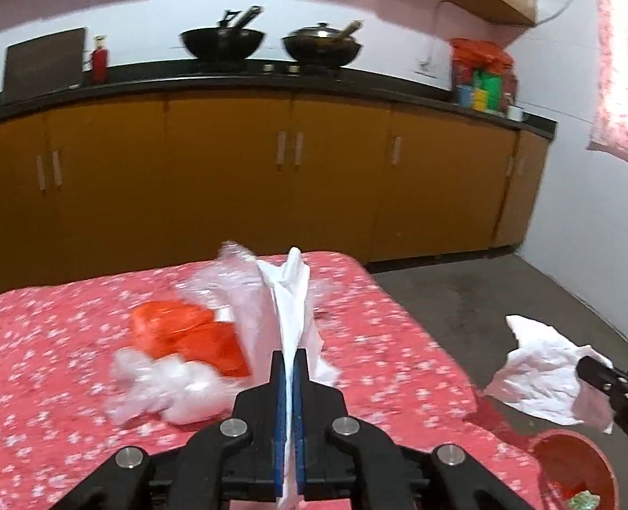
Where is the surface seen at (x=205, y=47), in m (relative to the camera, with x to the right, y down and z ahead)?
(-0.357, -0.729, 0.962)

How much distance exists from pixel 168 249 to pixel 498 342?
48.72 inches

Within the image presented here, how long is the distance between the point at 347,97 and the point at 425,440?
3.406 ft

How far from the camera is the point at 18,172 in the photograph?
0.699 meters

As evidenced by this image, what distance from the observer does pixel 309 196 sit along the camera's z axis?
1148mm

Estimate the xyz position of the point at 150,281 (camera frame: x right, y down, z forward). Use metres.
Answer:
(-0.202, 0.031, 0.380)

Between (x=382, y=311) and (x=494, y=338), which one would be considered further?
(x=494, y=338)

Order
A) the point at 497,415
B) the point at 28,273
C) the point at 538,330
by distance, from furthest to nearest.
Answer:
the point at 28,273 → the point at 497,415 → the point at 538,330

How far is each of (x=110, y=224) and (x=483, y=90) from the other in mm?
1943

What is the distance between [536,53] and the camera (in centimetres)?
142.7

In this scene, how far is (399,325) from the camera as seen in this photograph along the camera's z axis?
367 millimetres

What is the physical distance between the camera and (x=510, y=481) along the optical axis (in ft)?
0.628

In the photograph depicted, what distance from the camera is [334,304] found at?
389 mm

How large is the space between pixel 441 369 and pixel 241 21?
3.342ft

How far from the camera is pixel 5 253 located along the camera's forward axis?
0.772 m

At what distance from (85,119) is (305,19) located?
112.0cm

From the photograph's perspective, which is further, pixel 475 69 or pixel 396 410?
pixel 475 69

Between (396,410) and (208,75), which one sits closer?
(396,410)

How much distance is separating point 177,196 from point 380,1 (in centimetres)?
146.6

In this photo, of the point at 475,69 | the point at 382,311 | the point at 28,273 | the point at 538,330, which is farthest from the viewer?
the point at 475,69

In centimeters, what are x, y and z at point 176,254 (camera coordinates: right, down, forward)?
(-45.5, -0.6, 105.2)

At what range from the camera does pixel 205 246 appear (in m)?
1.085

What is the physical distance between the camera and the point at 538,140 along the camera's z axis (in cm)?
145.7
